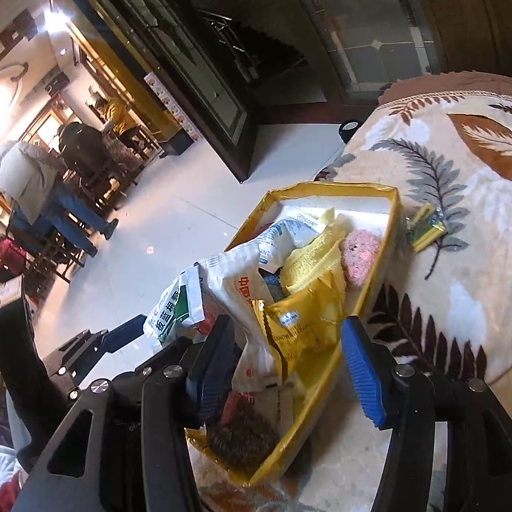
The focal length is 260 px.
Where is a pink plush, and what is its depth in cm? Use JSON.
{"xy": [358, 254], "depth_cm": 22.6}
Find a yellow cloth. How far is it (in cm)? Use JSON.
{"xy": [311, 254], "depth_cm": 22.8}
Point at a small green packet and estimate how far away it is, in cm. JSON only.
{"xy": [426, 226], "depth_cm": 22.9}
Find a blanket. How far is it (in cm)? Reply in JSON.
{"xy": [488, 237], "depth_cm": 19.8}
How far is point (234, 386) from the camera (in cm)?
19.6
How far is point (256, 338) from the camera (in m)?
0.200
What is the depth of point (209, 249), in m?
1.143
